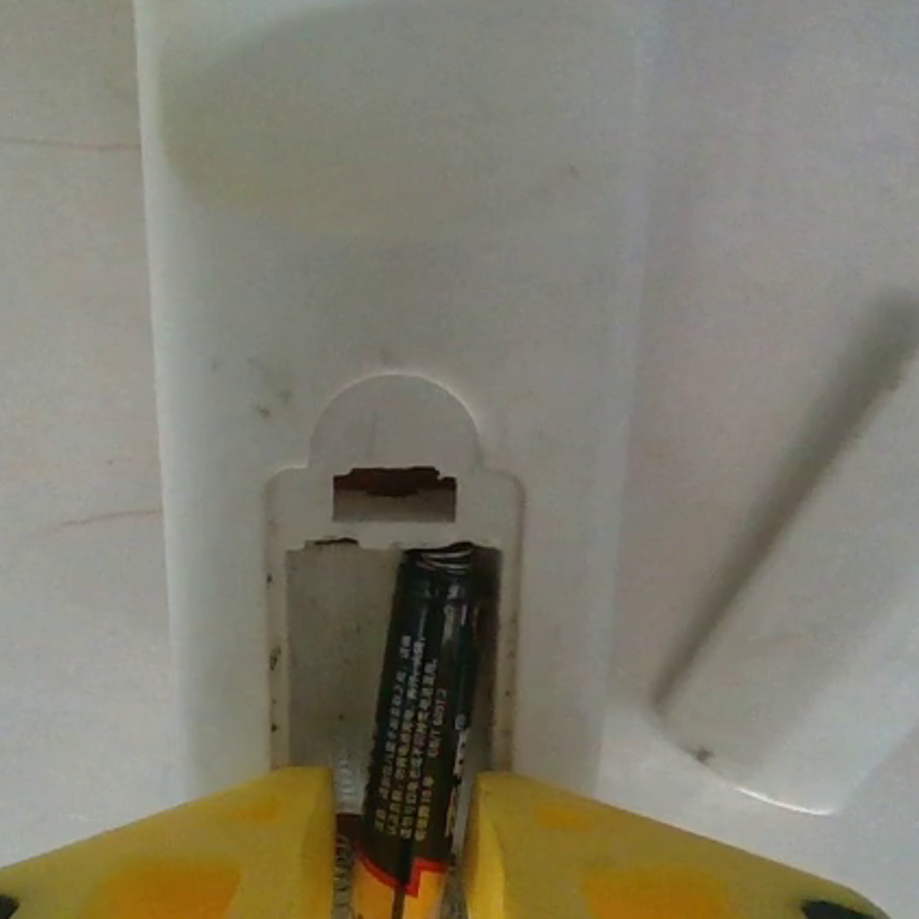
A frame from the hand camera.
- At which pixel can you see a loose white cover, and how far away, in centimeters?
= column 880, row 623, 9.5 cm
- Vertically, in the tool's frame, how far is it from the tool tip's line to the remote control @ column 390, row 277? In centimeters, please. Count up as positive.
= 5.7
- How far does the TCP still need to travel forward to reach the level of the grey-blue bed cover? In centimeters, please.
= no grey-blue bed cover in view
